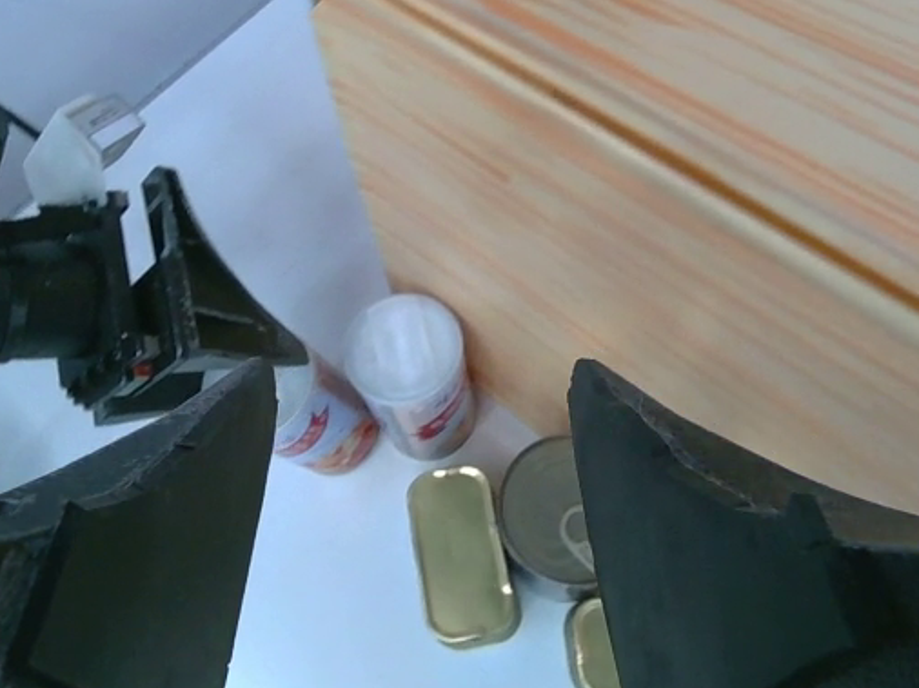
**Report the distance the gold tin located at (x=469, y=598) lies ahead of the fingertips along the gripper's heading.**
0.033 m

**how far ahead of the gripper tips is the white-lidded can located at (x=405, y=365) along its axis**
0.130 m

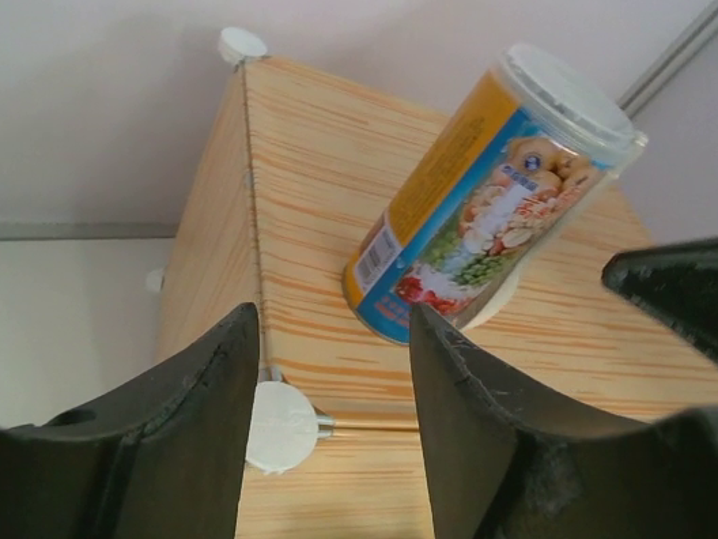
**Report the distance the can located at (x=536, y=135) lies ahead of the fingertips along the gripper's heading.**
0.078 m

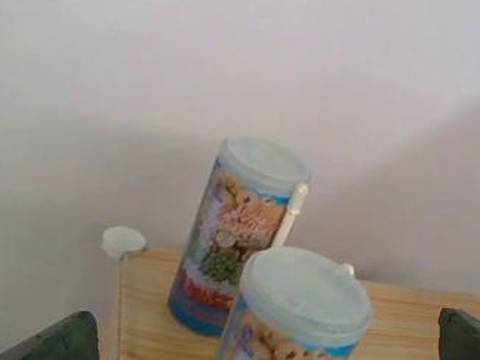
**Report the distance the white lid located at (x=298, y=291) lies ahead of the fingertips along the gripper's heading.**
0.079 m

